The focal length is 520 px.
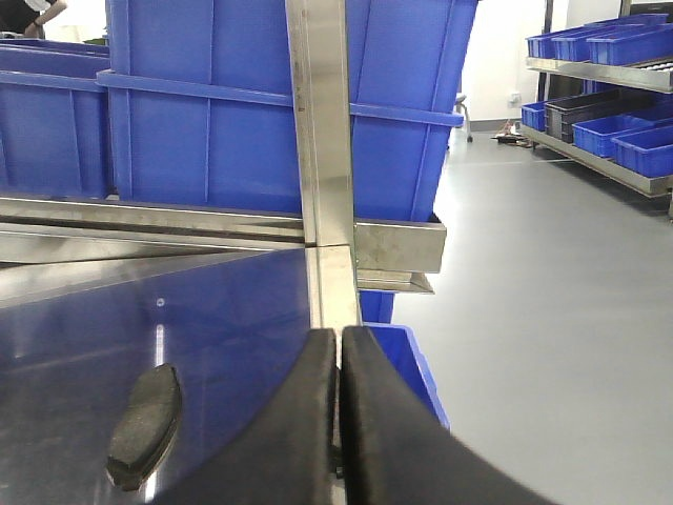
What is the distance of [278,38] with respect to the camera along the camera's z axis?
644 millimetres

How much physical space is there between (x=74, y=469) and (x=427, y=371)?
0.88 meters

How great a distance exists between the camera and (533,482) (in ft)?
4.31

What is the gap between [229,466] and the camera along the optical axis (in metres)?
0.07

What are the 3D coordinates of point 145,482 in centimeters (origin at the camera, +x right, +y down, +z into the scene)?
(-11.4, 14.8, 31.3)

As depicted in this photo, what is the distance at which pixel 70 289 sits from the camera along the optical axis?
0.56 meters

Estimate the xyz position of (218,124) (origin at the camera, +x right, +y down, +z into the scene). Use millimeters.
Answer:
(-154, -145, 679)

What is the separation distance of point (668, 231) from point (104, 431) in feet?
10.17

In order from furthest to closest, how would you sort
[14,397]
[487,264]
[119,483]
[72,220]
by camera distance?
1. [487,264]
2. [72,220]
3. [14,397]
4. [119,483]

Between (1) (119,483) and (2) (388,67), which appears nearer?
(1) (119,483)

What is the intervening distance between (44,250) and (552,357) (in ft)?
5.43

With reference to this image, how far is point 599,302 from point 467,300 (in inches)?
20.79

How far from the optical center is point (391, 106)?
26.92 inches

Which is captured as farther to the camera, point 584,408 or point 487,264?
point 487,264

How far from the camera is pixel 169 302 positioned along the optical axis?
529 millimetres

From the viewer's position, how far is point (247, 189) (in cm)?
71.8

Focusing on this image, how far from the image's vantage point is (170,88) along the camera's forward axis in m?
0.64

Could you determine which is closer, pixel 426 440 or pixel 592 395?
pixel 426 440

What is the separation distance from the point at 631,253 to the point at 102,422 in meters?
2.73

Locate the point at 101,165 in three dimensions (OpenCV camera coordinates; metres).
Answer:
(-0.329, -0.098, 0.731)

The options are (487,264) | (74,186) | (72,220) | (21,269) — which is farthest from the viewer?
(487,264)

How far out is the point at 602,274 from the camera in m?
2.37

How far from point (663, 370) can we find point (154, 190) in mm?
1720
